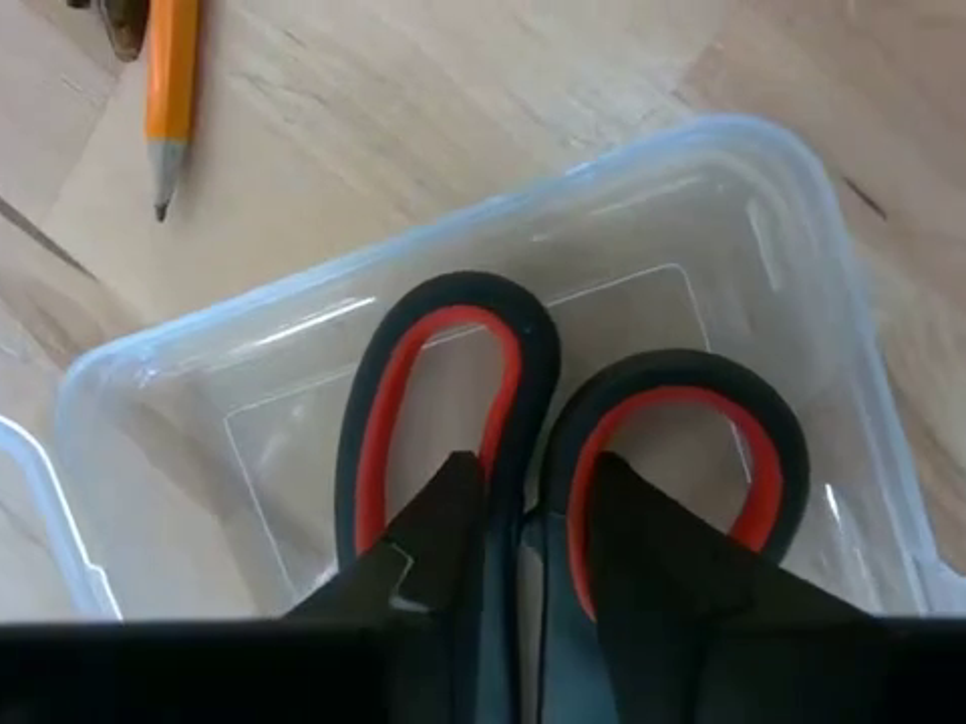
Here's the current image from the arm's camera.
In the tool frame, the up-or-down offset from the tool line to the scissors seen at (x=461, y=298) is 0.03 m up.
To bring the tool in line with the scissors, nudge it left.
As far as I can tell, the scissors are 0.10 m from the camera.
